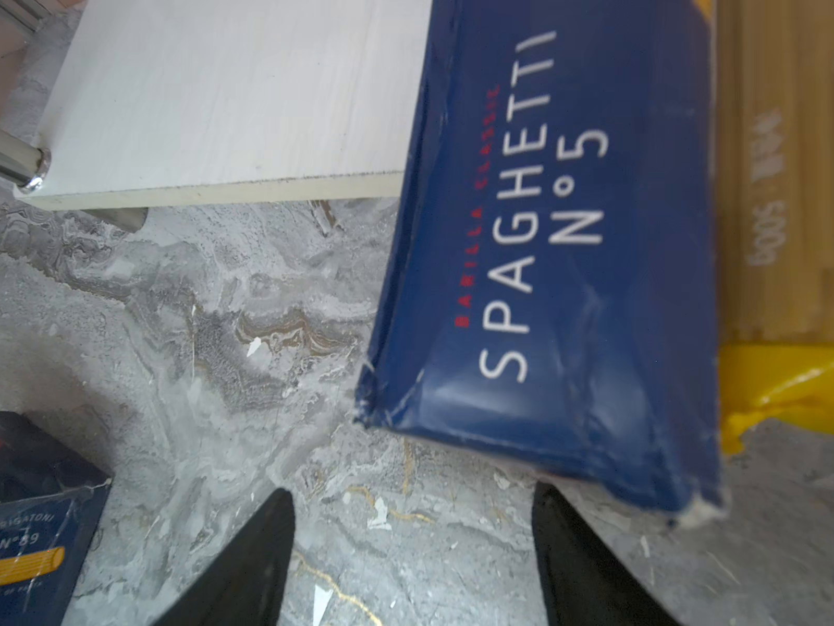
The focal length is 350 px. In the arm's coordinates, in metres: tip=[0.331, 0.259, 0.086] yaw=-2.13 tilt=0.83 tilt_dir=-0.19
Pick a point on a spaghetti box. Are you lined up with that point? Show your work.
Spaghetti box: pixel (19, 496)
Spot straight below the gripper: (461, 471)
Gap right in the image ≈ -0.232 m
Gap up in the image ≈ -0.016 m
Image right, in the arm's axes = (cos(yaw), sin(yaw)) = (cos(-2.13), sin(-2.13)) = (-0.531, -0.848)
Image up, in the arm's axes = (-sin(yaw), cos(yaw)) = (0.848, -0.531)
Move = gap right * image right + gap up * image up = -0.232 * (-0.531, -0.848) + (-0.016) * (0.848, -0.531) = (0.110, 0.205) m
Goal = tip + move = (0.331, 0.259) + (0.110, 0.205) = (0.441, 0.464) m
Distance to move = sqrt(0.110^2 + 0.205^2) = 0.233 m
Lined up (within 0.02 m)? 0.233 >= 0.02, so no
